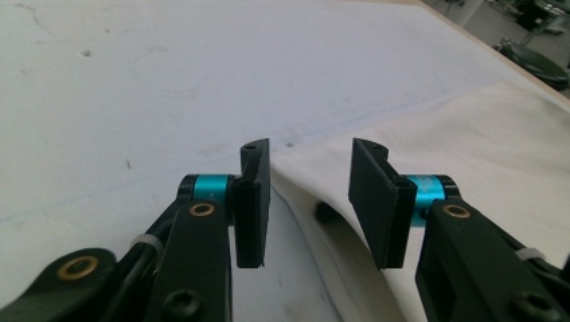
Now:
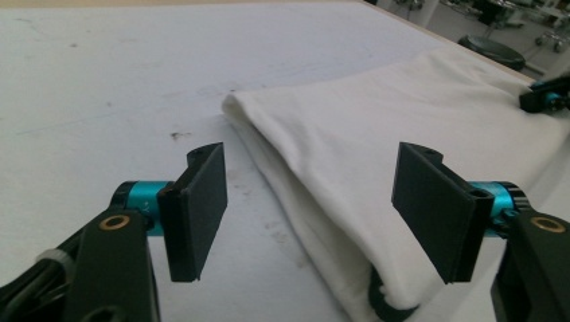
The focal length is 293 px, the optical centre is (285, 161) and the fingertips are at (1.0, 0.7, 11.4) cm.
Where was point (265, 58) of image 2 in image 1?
[326, 89]
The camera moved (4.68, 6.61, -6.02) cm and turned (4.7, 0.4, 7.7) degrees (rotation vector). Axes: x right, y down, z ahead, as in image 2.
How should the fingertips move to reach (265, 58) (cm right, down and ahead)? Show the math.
In image 1: (326, 89)
Lens distortion: small
Corrected for the turn = (326, 89) rotated by (-4.7, -0.4, -7.7) degrees = (315, 109)
Disparity in y = 109 - 58 = 51 px
Pixels from centre = 109 - 161 = -52 px
Depth = (focal length · move down - pixels from centre · move ahead) / disparity = (293 · 6.61 - (-52) · (-6.02)) / 51 = (1936.73 - 313.04) / 51 = 1623.69 / 51 = 31.8 cm
Right of the camera = (x - centre x) · depth / focal length = (265 - 285) · 31.8 / 293 = -2.2 cm
Down from the camera = (y - centre y) · depth / focal length = (58 - 161) · 31.8 / 293 = -11.2 cm
From the fingertips = (right, down, depth) - fingertips = (-2.2, -11.2, 31.8) - (1.0, 0.7, 11.4) = (-3.2, -11.9, 20.4) cm
Between the fingers? no
